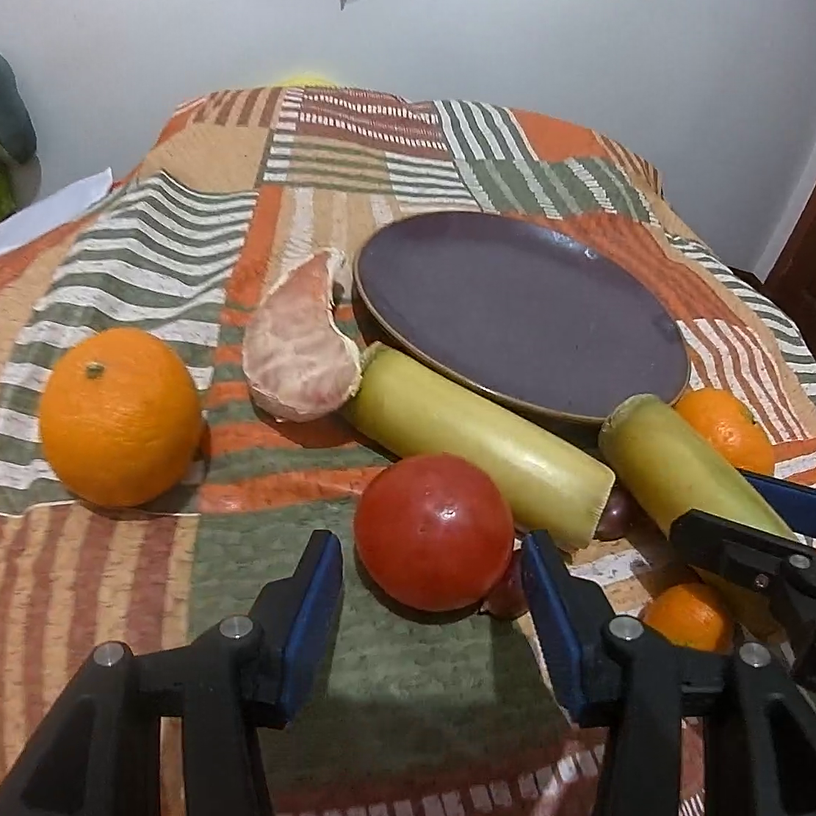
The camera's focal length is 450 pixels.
Operator: Suppose the tomato at pixel x=432, y=530 got nudged directly toward the peeled citrus segment. Would it move to the right or left in the image?
Robot: left
Operator: A tray lid slides in from the camera's right side. Which is hidden first: the tomato at pixel x=432, y=530 or the peeled citrus segment?
Robot: the tomato
Operator: Scanning this photo from top to bottom, which do you reach first, the peeled citrus segment or the tomato at pixel x=432, y=530?
Robot: the peeled citrus segment
